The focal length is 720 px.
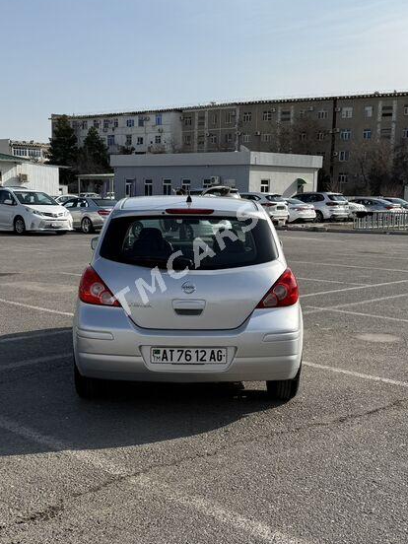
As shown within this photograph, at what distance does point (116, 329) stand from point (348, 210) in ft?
131

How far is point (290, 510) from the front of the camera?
149 inches

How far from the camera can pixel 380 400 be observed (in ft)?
19.4

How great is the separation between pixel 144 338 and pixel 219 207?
1286mm

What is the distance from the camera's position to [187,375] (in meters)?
5.13

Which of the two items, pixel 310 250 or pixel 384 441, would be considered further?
pixel 310 250

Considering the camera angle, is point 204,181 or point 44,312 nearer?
point 44,312

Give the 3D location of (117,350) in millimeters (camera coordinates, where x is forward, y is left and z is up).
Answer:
(5144, 619, -563)

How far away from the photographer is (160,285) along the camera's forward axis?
5.26 meters

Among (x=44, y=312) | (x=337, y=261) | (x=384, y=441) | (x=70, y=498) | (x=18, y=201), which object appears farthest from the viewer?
(x=18, y=201)

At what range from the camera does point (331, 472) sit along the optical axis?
14.2 feet

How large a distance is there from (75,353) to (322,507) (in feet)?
7.67

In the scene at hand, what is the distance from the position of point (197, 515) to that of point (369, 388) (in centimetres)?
297

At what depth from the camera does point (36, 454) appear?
451cm

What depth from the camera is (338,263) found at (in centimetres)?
1781

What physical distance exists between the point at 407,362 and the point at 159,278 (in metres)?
3.21

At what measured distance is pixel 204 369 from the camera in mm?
5129

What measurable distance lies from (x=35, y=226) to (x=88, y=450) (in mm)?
22946

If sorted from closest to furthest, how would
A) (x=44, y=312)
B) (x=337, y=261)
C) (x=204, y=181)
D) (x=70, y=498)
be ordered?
(x=70, y=498) < (x=44, y=312) < (x=337, y=261) < (x=204, y=181)

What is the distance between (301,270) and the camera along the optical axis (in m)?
15.9

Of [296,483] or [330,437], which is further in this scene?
[330,437]

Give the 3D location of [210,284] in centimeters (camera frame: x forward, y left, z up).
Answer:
(524, -5, -9)

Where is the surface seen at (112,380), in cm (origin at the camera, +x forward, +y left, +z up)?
(584, 74, -89)
